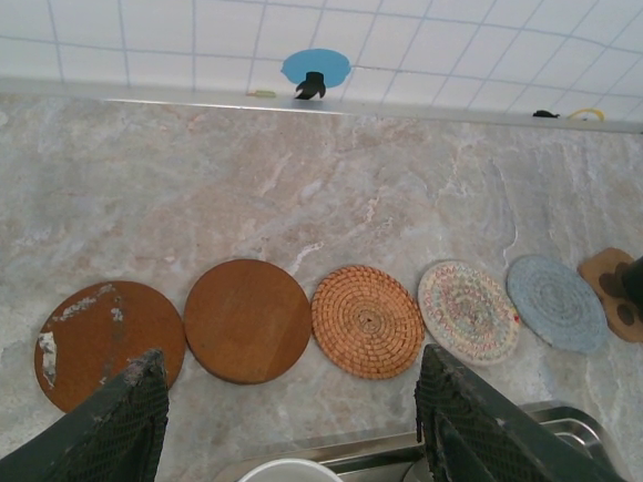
1. To slide the worn brown coaster @ [104, 326] away from the centre of the photo, which side of it should you push on, right or left?
Right.
2. With x growing to the right, is centre_x minus the worn brown coaster @ [104, 326]'s x greater than zero?
Yes.
